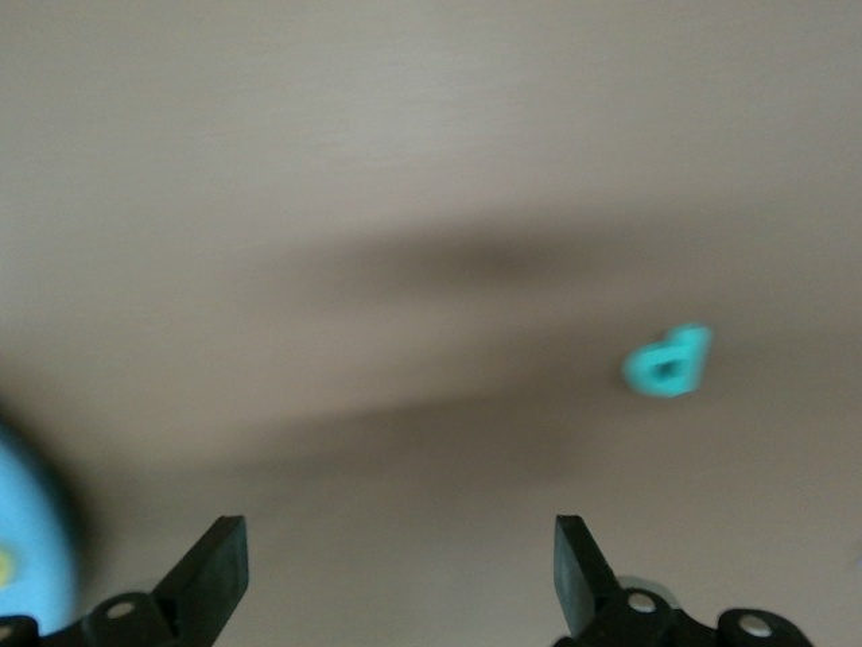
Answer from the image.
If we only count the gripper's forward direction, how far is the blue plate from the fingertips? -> 7.3 cm
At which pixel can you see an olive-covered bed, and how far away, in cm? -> This photo doesn't show any olive-covered bed.
